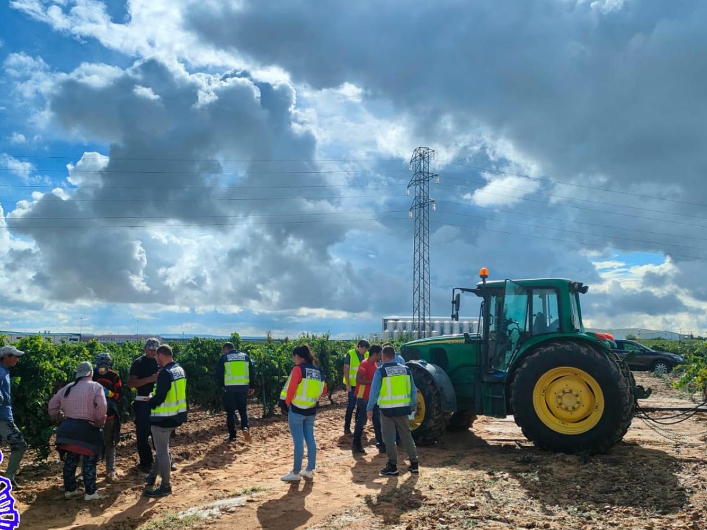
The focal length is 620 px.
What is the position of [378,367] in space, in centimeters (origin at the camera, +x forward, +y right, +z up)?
(795, 31, -132)

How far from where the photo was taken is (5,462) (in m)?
9.30

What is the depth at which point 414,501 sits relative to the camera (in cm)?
645

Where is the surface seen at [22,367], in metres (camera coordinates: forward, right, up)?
(8.24, -4.48, -1.39)

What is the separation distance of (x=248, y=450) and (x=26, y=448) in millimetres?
3673

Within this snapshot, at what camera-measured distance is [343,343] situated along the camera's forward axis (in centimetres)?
2431

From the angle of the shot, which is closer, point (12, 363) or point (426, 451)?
point (12, 363)

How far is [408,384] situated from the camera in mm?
7831

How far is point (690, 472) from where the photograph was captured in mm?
7624

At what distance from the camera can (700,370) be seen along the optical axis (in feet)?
43.9

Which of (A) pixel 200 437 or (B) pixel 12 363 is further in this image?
(A) pixel 200 437

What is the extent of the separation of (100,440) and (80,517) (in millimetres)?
848

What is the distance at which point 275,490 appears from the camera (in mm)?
7247

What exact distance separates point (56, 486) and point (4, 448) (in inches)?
109

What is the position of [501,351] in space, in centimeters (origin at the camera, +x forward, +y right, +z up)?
(941, 223, -131)

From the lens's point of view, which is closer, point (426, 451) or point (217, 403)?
point (426, 451)

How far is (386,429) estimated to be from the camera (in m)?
7.96

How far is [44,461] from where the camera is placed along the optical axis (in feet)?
28.4

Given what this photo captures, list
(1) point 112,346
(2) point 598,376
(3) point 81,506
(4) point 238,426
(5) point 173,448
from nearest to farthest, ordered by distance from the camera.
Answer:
(3) point 81,506, (2) point 598,376, (5) point 173,448, (4) point 238,426, (1) point 112,346

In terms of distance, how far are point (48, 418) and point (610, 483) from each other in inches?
282

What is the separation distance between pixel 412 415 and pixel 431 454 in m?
1.64

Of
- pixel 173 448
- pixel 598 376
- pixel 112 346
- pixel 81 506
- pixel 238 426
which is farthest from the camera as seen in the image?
pixel 112 346

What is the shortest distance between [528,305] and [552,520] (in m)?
4.10
